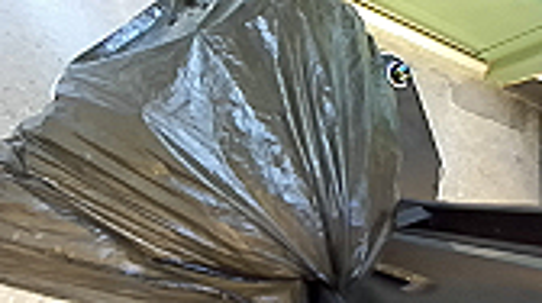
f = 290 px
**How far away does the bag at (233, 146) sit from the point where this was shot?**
About 12.8 cm

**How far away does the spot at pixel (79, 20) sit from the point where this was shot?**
About 66.4 cm

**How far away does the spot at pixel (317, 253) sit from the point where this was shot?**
About 11.5 cm

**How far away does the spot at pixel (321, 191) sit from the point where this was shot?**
About 12.1 cm

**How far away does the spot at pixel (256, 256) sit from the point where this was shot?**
About 11.9 cm

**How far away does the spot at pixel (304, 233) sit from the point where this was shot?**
About 11.7 cm

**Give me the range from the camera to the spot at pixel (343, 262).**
About 11.5 cm

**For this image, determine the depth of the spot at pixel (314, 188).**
About 12.1 cm

